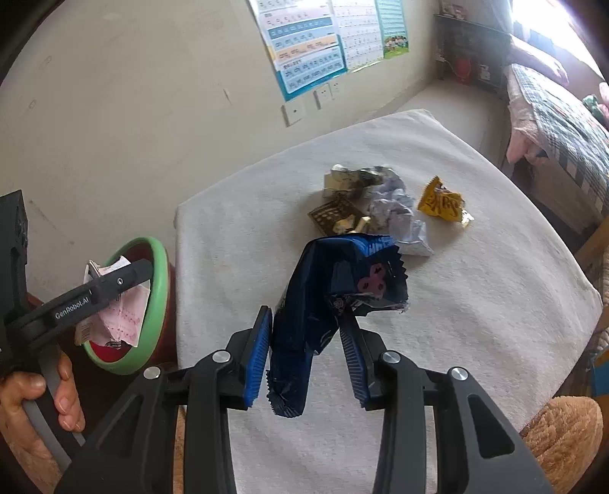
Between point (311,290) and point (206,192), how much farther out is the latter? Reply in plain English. Along the optical axis, point (206,192) is offset behind point (311,290) by 29.8 cm.
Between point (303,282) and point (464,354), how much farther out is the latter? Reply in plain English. Along the optical axis, point (464,354) is offset behind point (303,282) by 7.0 cm.
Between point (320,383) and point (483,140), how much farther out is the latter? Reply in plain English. Along the optical axis, point (483,140) is offset behind point (320,383) by 75.2 cm.
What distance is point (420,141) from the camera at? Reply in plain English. Seen from the camera, point (420,141) lies at a depth of 34.0 cm.
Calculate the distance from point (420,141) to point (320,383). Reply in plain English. distance from point (420,141) to point (320,383) is roughly 40.2 cm
